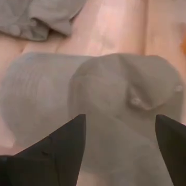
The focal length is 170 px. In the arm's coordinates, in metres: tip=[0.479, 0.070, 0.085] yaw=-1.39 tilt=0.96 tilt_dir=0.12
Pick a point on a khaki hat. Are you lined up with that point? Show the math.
Khaki hat: pixel (118, 86)
Going straight down, the gripper lands at: (109, 153)
Gap right in the image ≈ 0.006 m
Gap up in the image ≈ 0.066 m
Image right, in the arm's axes = (cos(yaw), sin(yaw)) = (cos(-1.39), sin(-1.39)) = (0.180, -0.984)
Image up, in the arm's axes = (-sin(yaw), cos(yaw)) = (0.984, 0.180)
Move = gap right · image right + gap up · image up = 0.006 · (0.180, -0.984) + 0.066 · (0.984, 0.180) = (0.066, 0.006) m
Target = tip + move = (0.479, 0.070) + (0.066, 0.006) = (0.545, 0.076) m
Length of the move = √(0.066² + 0.006²) = 0.066 m
Lined up (within 0.02 m)? 0.066 ≥ 0.02, so no
